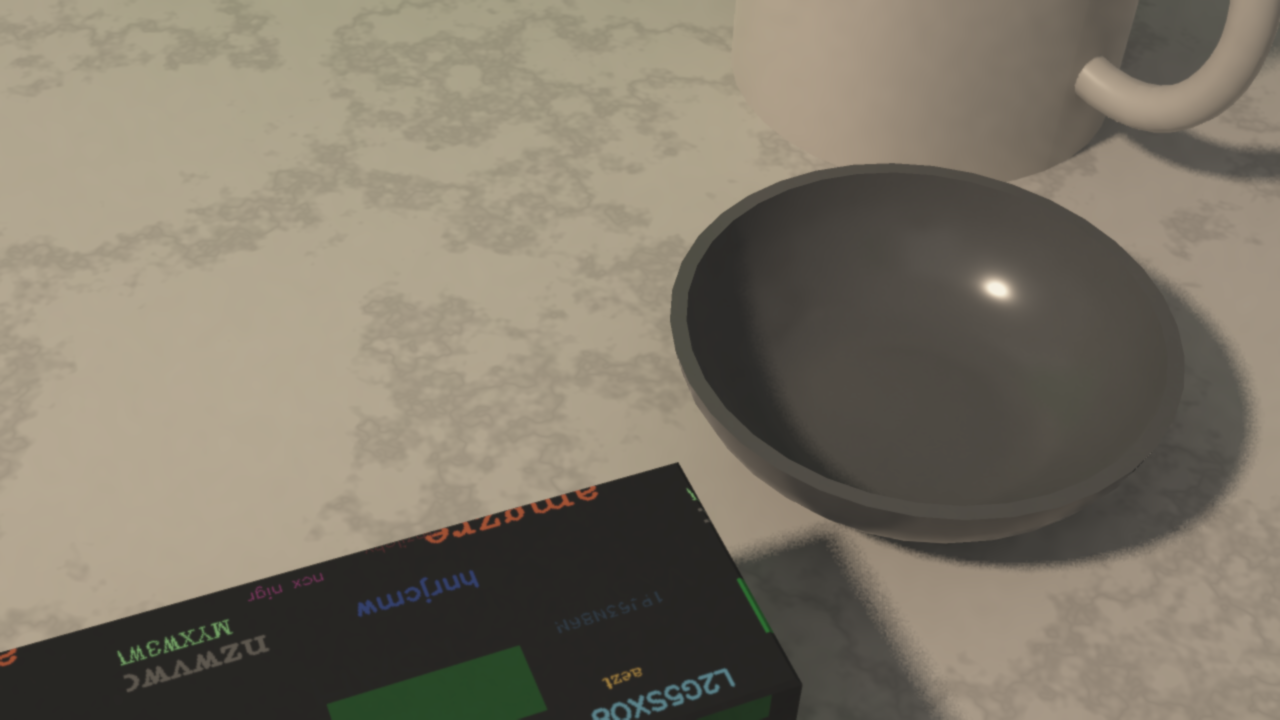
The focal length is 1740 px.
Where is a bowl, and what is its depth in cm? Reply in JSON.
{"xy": [925, 351], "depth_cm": 34.4}
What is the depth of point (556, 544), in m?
0.26
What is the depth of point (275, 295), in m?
0.35
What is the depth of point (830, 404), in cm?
33.3
